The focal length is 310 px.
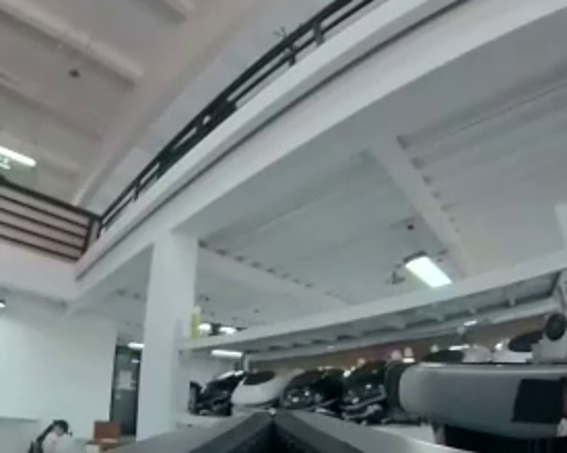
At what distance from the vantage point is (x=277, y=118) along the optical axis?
5.558ft

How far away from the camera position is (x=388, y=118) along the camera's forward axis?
136.4 centimetres

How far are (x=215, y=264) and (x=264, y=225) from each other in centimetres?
75.7

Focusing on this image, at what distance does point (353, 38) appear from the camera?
1.356m

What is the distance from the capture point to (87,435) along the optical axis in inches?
148.46

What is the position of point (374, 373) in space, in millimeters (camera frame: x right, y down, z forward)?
(364, 574, 1122)

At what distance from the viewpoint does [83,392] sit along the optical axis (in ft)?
13.246

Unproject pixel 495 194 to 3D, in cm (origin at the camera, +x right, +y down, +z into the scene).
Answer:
(172.7, -29.1, 230.4)

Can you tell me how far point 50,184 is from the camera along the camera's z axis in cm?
656.0

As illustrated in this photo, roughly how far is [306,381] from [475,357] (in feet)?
2.270

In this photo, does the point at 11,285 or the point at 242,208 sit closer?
the point at 242,208

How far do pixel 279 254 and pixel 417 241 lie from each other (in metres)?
1.414

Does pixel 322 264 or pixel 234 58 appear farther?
pixel 234 58

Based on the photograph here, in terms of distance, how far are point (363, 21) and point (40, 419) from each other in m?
5.860

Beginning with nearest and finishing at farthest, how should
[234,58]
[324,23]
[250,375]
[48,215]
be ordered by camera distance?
1. [250,375]
2. [324,23]
3. [48,215]
4. [234,58]

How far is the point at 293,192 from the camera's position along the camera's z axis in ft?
7.416

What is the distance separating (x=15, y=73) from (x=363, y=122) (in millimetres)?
6275

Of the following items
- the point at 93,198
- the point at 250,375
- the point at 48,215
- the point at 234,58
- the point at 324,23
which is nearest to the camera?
the point at 250,375

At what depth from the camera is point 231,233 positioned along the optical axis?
276.6cm

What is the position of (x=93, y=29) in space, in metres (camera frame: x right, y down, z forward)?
(-2.997, -3.284, 4.188)

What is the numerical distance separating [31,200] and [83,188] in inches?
96.91

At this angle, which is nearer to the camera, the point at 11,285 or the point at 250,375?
the point at 250,375

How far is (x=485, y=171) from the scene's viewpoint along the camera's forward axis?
208.0 centimetres
